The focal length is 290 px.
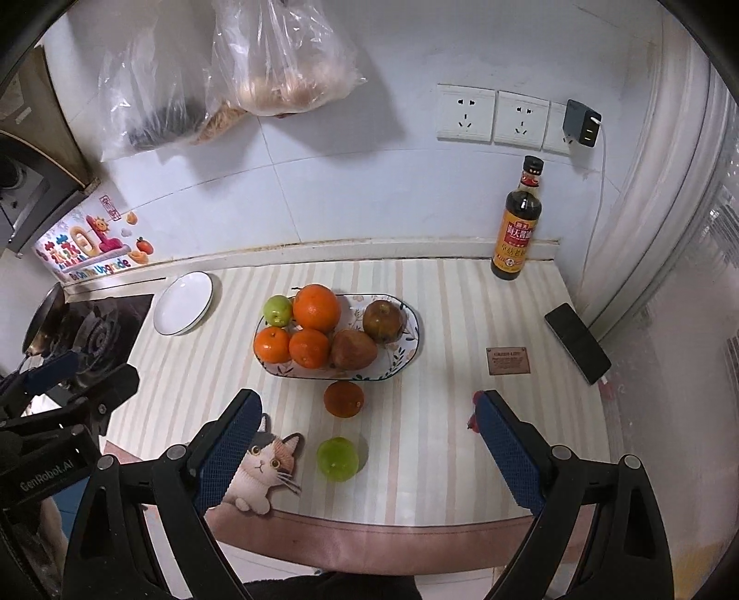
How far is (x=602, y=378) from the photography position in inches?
14.33

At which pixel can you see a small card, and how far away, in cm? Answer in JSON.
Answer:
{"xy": [509, 360], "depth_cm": 41.7}

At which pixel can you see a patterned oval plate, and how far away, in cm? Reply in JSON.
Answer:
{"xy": [414, 344], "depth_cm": 42.8}

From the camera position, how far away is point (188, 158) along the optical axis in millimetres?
377

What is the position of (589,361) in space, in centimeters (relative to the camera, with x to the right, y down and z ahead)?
(38.2, 8.3, 38.1)

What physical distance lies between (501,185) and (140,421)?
81.2 centimetres

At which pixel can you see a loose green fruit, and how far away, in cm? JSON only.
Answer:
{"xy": [337, 459], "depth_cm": 32.1}

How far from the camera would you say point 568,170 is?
0.35 m

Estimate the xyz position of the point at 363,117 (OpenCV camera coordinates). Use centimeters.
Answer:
(-0.7, -27.9, 33.9)

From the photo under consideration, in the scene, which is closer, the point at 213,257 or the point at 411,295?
the point at 411,295

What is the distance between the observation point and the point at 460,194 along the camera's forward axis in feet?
1.44

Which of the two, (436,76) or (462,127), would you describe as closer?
(436,76)

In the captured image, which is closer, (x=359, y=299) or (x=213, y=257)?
(x=359, y=299)

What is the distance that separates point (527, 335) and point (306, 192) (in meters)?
0.45

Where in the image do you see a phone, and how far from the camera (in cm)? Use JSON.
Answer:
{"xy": [578, 344], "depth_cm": 40.2}

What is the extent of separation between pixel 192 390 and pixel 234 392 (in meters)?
0.10

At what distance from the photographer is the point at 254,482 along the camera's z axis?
34.7 centimetres

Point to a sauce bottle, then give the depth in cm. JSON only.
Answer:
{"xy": [517, 222], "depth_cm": 39.7}

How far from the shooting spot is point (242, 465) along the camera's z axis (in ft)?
1.19

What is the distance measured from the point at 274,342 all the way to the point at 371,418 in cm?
18.4

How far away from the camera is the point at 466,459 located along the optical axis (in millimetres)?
342

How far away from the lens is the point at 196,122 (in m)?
0.27
